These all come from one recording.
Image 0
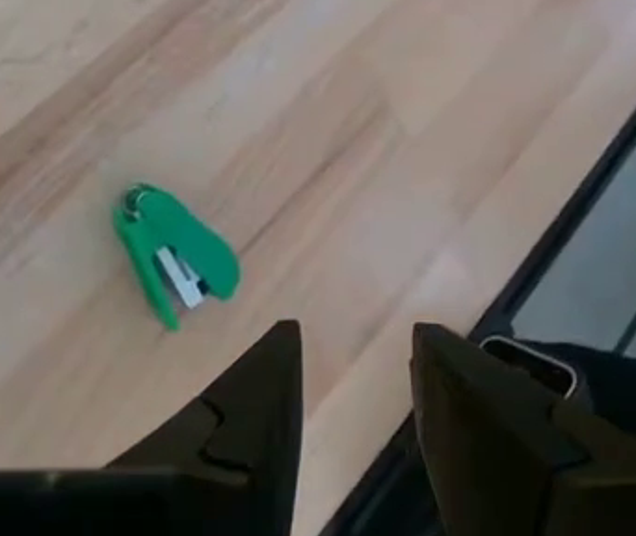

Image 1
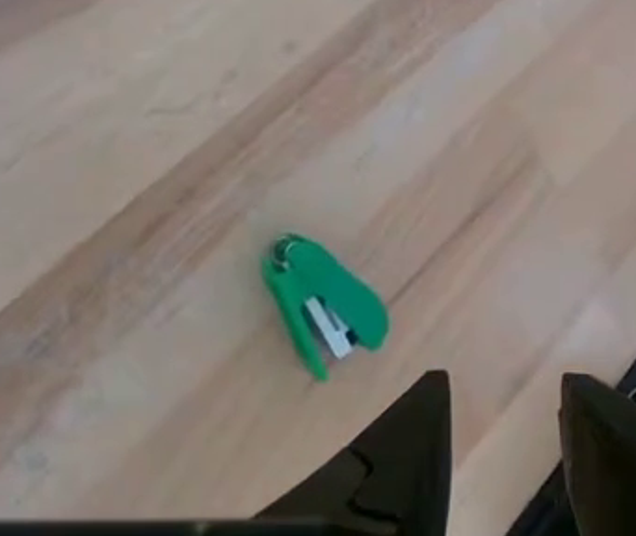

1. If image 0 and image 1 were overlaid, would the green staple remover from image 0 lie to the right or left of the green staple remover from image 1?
left
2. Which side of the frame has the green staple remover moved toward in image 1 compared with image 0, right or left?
right
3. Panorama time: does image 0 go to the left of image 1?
no
